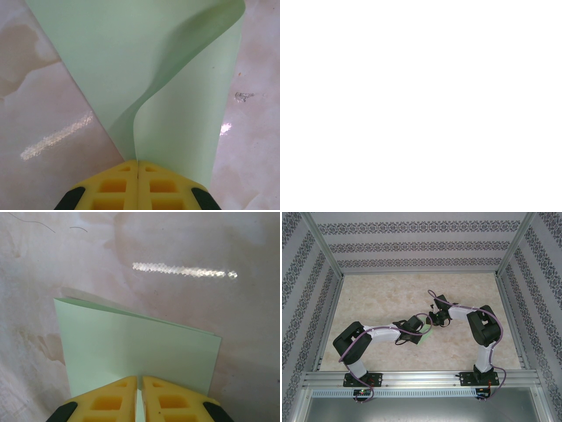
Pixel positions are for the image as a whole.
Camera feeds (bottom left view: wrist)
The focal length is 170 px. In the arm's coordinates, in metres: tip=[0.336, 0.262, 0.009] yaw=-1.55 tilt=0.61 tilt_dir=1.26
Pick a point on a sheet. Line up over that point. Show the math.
Sheet: pixel (131, 343)
Where the gripper would land: (141, 383)
Gap right in the image: about -0.005 m
Gap up in the image: about 0.023 m
Image right, in the arm's axes = (cos(yaw), sin(yaw)) = (cos(-1.55), sin(-1.55)) = (0.021, -1.000)
Image up, in the arm's axes = (-sin(yaw), cos(yaw)) = (1.000, 0.021)
Move = gap right * image right + gap up * image up = -0.005 * (0.021, -1.000) + 0.023 * (1.000, 0.021) = (0.023, 0.005) m
Target = tip + move = (0.336, 0.262) + (0.023, 0.005) = (0.359, 0.267) m
Length of the move = sqrt(0.023^2 + 0.005^2) = 0.024 m
Already lined up (within 0.02 m)? 0.024 >= 0.02, so no
